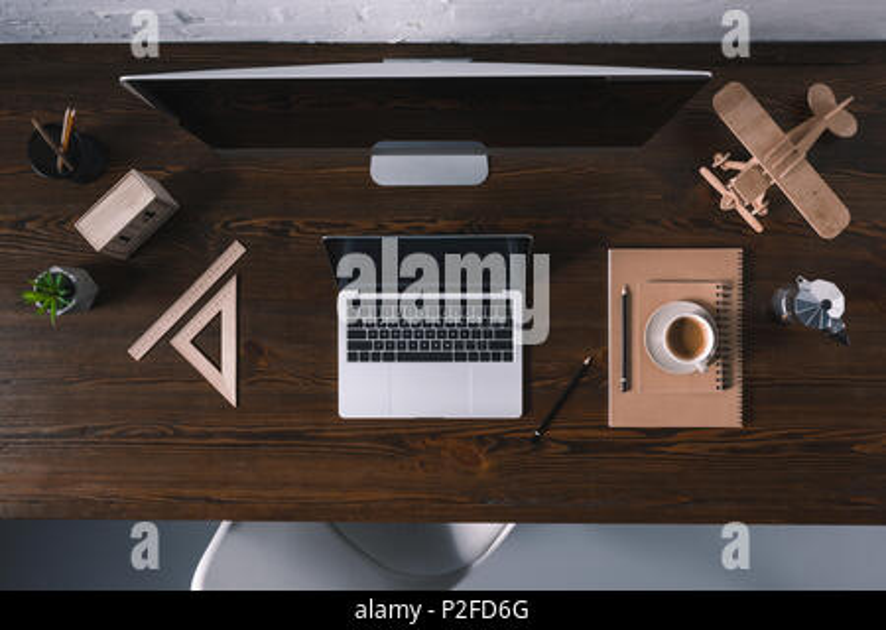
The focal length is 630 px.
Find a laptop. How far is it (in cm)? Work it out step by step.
Position in the image: (430, 325)
Opposite edges: (337, 304), (520, 345)
Apparent size = √((520 − 337)² + (345 − 304)²) = 188 px
Actual size ≈ 30.3 cm
Distance = focal length × actual size ÷ apparent size = 630 × 30.3 ÷ 188 = 101.5 cm
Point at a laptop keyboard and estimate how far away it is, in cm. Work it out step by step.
Position in the image: (430, 333)
Opposite edges: (347, 335), (512, 333)
Apparent size = √((512 − 347)² + (335 − 333)²) = 165 px
Actual size ≈ 26.7 cm
Distance = focal length × actual size ÷ apparent size = 630 × 26.7 ÷ 165 = 101.9 cm
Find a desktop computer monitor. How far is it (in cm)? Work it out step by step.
Position in the image: (422, 109)
Opposite edges: (132, 91), (705, 79)
Apparent size = √((705 − 132)² + (91 − 79)²) = 573 px
Actual size ≈ 71.7 cm
Distance = focal length × actual size ÷ apparent size = 630 × 71.7 ÷ 573 = 78.8 cm
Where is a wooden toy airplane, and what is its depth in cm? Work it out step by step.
Position in the image: (780, 158)
Opposite edges: (723, 87), (837, 233)
Apparent size = √((837 − 723)² + (233 − 87)²) = 185 px
Actual size ≈ 27.9 cm
Distance = focal length × actual size ÷ apparent size = 630 × 27.9 ÷ 185 = 95.0 cm
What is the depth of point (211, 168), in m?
1.036
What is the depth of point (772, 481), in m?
1.006
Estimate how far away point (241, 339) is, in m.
1.037
